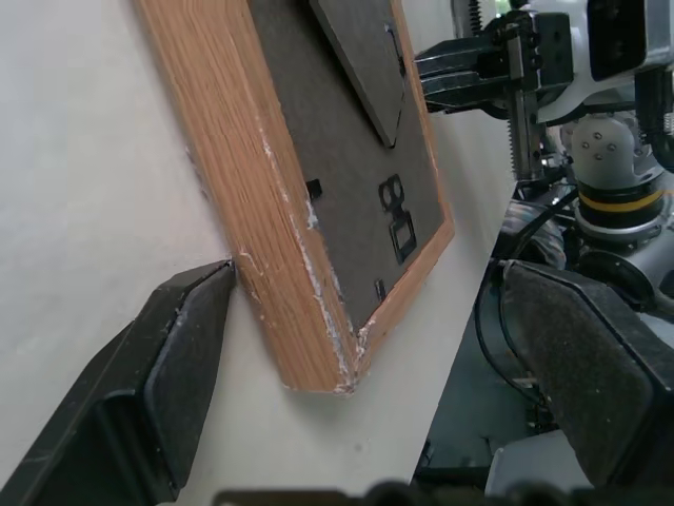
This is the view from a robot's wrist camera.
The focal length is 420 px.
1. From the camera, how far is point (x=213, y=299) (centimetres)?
8.5 centimetres or so.
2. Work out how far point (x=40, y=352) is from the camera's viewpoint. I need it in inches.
Depth: 2.8 inches.
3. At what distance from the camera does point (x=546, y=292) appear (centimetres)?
Close to 8.6 centimetres.
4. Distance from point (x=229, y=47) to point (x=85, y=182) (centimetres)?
4.0 centimetres or so.
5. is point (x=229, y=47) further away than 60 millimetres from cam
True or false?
True.
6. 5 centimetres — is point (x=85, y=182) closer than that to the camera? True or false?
False.
